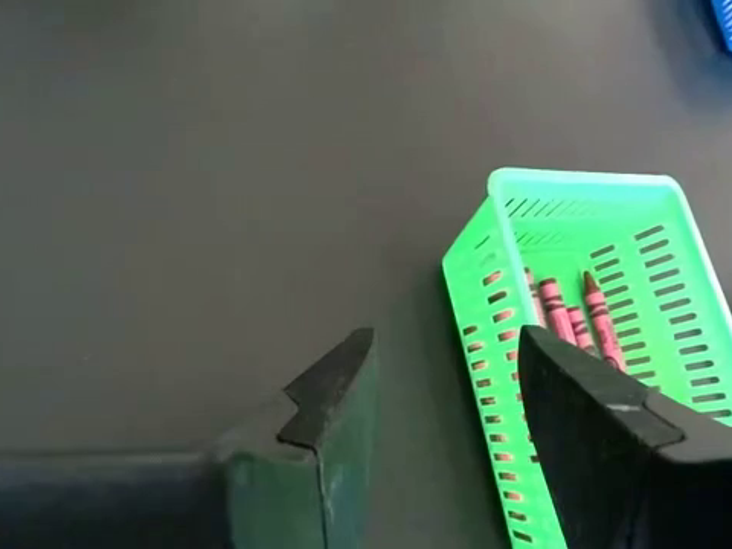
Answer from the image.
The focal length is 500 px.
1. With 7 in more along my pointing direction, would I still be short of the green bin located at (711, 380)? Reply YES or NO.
NO.
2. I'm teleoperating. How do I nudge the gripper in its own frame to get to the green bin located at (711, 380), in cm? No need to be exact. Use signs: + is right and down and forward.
12, 6, 9
